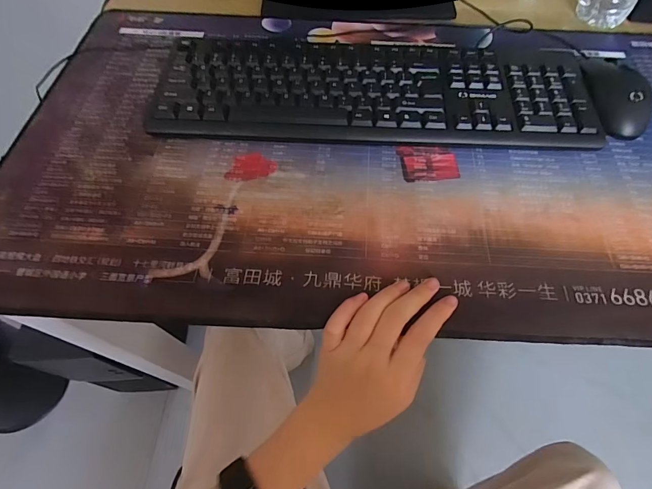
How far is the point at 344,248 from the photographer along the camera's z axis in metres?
0.311

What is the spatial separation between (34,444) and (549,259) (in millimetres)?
1183

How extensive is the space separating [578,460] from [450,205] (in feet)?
1.487

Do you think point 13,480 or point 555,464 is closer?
point 555,464

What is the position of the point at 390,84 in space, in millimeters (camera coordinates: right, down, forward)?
(67, -165, 383)

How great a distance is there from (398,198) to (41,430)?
1.083 m

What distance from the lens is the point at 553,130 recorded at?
1.150 ft

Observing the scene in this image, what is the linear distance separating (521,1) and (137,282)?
22.87 inches

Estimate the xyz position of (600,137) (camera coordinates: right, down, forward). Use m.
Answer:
(0.264, -0.103, 0.346)

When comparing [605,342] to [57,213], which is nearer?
[605,342]

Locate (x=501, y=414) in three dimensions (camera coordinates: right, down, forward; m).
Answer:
(0.409, 0.394, 0.850)

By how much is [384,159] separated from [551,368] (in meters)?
0.821

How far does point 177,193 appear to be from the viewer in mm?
344

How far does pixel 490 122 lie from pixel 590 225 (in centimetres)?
13.0

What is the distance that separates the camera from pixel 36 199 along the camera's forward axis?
342 mm

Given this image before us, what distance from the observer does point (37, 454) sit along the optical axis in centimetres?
93.4

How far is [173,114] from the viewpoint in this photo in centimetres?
36.9

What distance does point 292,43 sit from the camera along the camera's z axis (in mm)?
413

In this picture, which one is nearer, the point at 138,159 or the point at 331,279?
the point at 331,279

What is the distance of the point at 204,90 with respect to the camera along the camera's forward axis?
1.253ft

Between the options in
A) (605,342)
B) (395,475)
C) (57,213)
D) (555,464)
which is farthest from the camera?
(395,475)

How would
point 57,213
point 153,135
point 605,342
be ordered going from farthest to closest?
point 153,135, point 57,213, point 605,342

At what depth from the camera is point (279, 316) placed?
0.934ft
